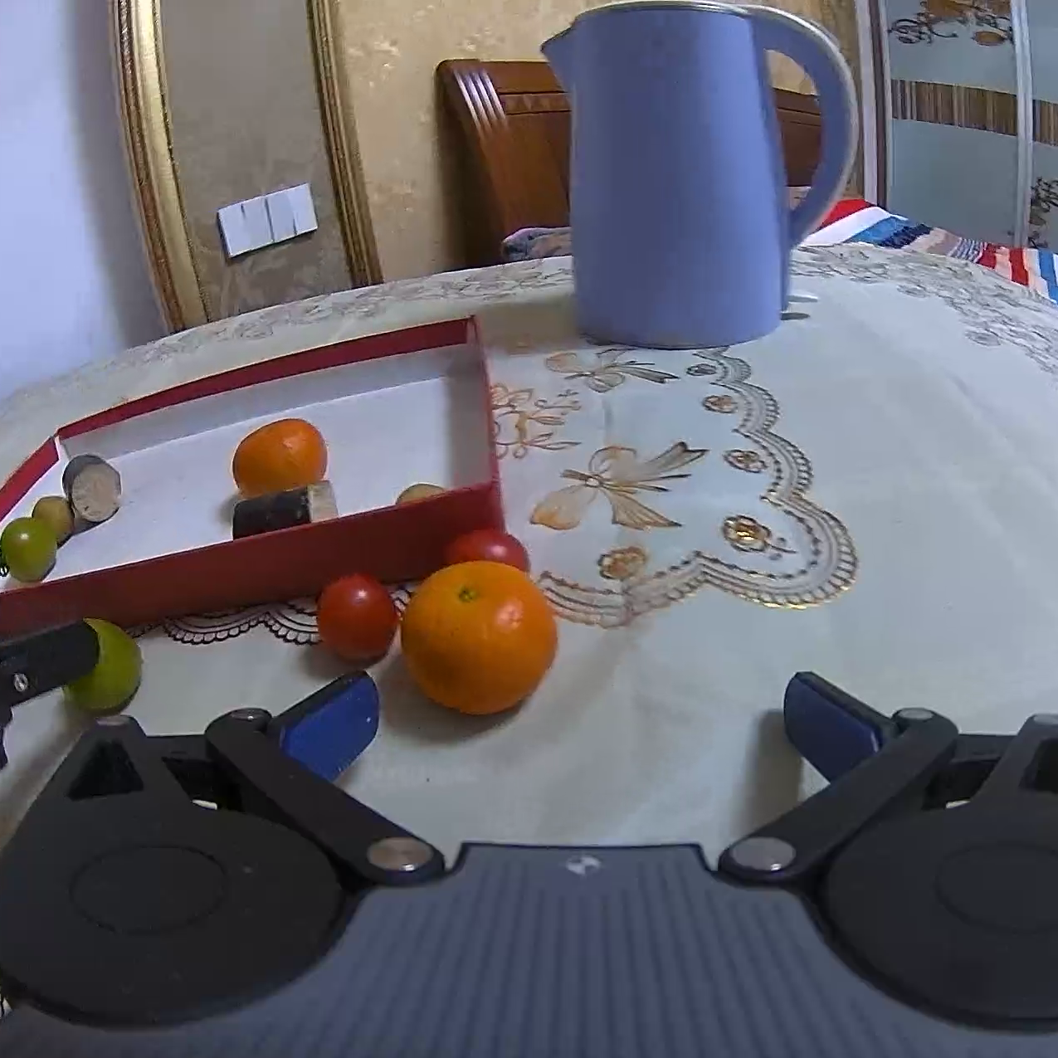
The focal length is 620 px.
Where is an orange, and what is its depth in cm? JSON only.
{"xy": [475, 627], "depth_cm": 15.4}
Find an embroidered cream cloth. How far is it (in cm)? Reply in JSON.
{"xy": [937, 496], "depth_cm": 22.9}
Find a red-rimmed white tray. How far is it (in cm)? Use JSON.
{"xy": [402, 406], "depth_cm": 33.4}
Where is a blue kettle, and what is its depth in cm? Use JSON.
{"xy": [683, 226], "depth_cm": 34.5}
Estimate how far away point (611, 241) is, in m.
0.368
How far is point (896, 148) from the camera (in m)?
2.699
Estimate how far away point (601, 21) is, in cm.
28.7
